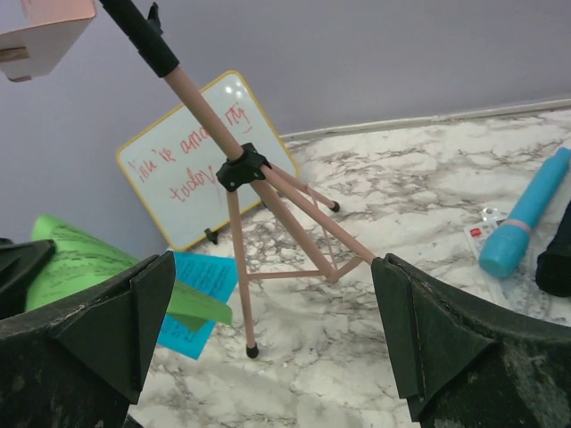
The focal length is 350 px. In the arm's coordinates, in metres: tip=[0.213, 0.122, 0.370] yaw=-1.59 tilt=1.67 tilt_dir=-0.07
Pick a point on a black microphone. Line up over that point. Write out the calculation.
Black microphone: pixel (557, 255)
Going straight down, the gripper lands: below the picture
Gap right in the picture ≈ 0.184 m
Gap up in the picture ≈ 0.158 m
Picture right, in the arm's axes = (cos(yaw), sin(yaw)) = (cos(-1.59), sin(-1.59)) = (-0.019, -1.000)
Picture up, in the arm's axes = (-sin(yaw), cos(yaw)) = (1.000, -0.019)
Move = gap right × picture right + gap up × picture up = 0.184 × (-0.019, -1.000) + 0.158 × (1.000, -0.019) = (0.155, -0.187) m
Goal = tip + move = (0.213, 0.122) + (0.155, -0.187) = (0.368, -0.065) m
Distance to move = √(0.155² + (-0.187)²) = 0.243 m
Lined up already (within 0.02 m)? 0.243 ≥ 0.02, so no
